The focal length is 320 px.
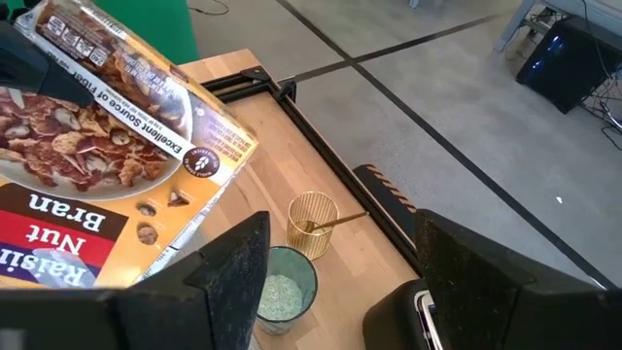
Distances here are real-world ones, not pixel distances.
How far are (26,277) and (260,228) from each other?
1.061 feet

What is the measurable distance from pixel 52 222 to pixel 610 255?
93.25 inches

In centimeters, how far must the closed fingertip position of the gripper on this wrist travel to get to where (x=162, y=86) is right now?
25.1

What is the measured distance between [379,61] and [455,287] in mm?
2682

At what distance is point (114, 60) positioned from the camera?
0.874ft

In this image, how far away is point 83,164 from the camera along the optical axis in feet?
0.98

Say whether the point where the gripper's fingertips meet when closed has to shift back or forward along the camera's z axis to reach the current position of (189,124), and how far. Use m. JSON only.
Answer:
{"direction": "forward", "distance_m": 0.195}

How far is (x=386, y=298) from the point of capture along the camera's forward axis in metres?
0.42

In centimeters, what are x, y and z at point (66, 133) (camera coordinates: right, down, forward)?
(-22.5, -3.7, 28.8)

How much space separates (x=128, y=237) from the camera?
307mm

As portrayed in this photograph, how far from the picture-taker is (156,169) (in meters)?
0.31

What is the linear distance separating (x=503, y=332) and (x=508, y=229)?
6.467ft

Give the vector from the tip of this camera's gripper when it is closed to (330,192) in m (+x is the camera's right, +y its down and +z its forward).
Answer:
(0.033, 0.020, 0.540)

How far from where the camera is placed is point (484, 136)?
7.029 feet

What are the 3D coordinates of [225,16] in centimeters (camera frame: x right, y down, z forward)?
(-73.1, -138.0, 273.1)

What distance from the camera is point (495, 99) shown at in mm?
2420

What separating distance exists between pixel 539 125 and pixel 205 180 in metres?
2.69

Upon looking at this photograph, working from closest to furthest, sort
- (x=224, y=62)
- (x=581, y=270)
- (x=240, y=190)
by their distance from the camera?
(x=240, y=190)
(x=224, y=62)
(x=581, y=270)

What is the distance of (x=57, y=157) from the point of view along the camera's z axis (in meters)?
0.29

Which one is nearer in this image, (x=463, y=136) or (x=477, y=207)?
(x=477, y=207)

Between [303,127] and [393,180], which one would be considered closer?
[303,127]

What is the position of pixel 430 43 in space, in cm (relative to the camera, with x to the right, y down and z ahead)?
(107.9, -117.5, 280.9)

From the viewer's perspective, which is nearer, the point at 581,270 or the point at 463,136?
the point at 581,270

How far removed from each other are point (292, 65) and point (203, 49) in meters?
0.69

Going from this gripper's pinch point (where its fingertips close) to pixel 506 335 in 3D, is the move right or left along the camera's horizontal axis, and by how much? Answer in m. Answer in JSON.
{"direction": "right", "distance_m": 0.029}

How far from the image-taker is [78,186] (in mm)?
303

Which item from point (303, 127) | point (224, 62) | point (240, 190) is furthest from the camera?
point (224, 62)
